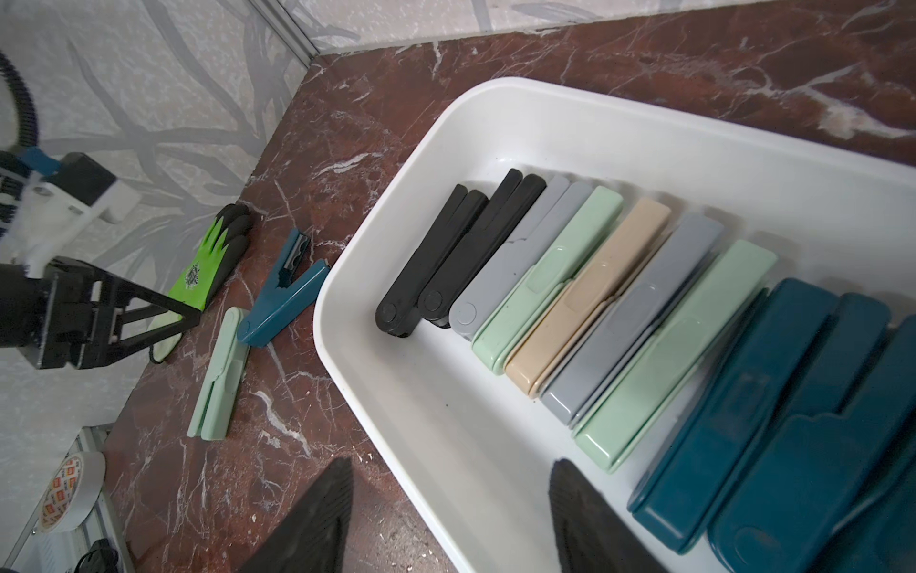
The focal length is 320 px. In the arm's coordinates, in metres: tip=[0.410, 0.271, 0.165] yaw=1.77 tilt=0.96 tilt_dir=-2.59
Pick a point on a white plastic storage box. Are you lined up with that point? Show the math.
White plastic storage box: at (469, 444)
Going straight down, the gripper lands at: (547, 455)
Gap right in the picture ≈ -0.056 m
Gap up in the picture ≈ 0.006 m
Picture right, in the arm's axes = (cos(yaw), sin(yaw)) = (cos(1.77), sin(1.77)) = (-0.198, 0.980)
Picture up, in the arm's axes = (-sin(yaw), cos(yaw)) = (-0.980, -0.198)
Move = gap right * picture right + gap up * picture up = -0.056 * (-0.198, 0.980) + 0.006 * (-0.980, -0.198) = (0.005, -0.056) m
Target = tip + move = (0.410, 0.271) + (0.005, -0.056) = (0.415, 0.215) m
Distance to move = sqrt(0.005^2 + (-0.056)^2) = 0.056 m
Lined up (within 0.02 m)? 0.056 >= 0.02, so no
